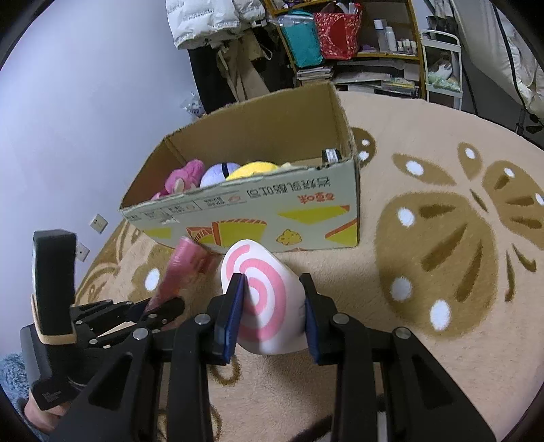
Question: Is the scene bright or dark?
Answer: Bright and evenly lit.

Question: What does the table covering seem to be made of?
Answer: It seems to be made of fabric.

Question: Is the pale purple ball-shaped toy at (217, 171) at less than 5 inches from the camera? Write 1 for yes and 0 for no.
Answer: 0

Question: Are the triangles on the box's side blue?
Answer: No, they're yellow.

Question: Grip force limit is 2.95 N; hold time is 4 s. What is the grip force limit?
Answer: 2.95 N

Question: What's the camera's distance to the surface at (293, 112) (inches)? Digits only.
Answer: 8.8

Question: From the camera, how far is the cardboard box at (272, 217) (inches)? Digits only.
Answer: 6.6

